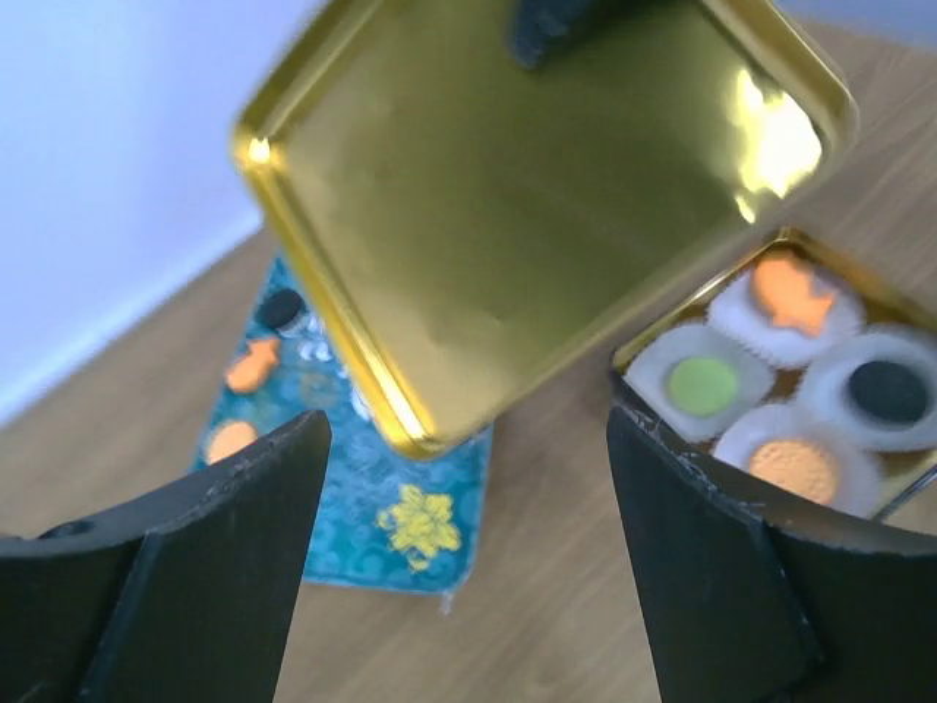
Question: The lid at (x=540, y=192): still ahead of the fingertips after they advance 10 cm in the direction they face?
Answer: No

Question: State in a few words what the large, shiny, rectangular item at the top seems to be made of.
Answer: Shiny gold-coloured metal

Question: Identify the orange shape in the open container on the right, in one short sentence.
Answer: It is a small fish-shaped piece sitting in a white paper-like cup.

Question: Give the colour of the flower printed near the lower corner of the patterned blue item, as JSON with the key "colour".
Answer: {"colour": "yellow"}

